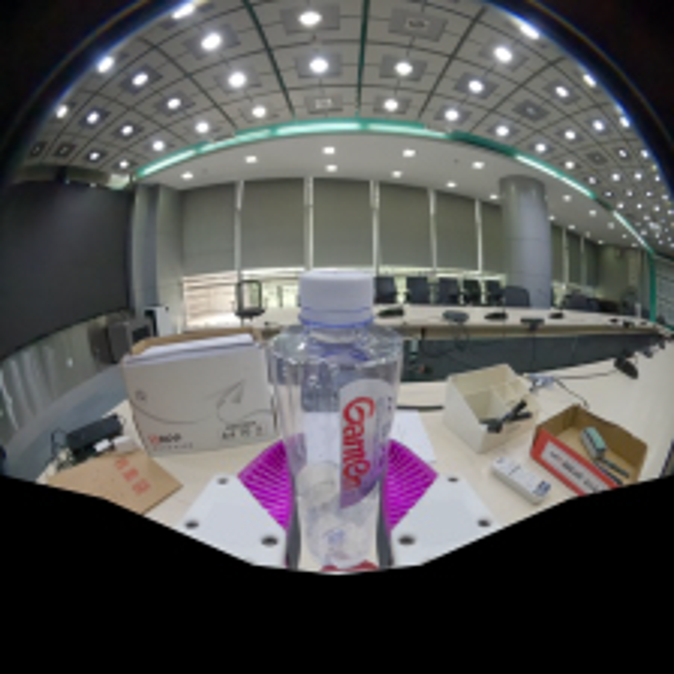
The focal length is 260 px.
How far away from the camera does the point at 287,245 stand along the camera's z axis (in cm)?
477.4

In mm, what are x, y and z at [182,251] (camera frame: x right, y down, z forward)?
(-3129, -1684, 4379)

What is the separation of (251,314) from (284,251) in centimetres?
142.5

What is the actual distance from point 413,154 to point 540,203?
235.7 cm

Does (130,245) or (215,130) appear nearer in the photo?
(215,130)

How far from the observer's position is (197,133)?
2.12 metres

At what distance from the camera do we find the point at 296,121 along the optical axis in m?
2.43

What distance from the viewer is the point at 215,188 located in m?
4.22

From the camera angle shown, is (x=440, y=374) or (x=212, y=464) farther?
(x=440, y=374)

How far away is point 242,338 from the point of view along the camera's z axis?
23.35 inches

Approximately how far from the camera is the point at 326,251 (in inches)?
194.58

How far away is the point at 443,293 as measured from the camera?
519.8 centimetres

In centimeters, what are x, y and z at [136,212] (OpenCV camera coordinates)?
(-335.8, -205.4, 297.5)

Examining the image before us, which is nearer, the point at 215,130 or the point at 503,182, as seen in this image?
the point at 215,130

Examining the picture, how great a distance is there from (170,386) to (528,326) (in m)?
2.27

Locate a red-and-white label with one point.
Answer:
[359,443]

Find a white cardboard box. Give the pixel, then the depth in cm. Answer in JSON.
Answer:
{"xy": [200, 386], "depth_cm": 44.4}

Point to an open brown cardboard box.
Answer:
(585, 452)

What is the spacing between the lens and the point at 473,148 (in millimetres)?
2628

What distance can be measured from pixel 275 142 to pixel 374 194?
2562 mm
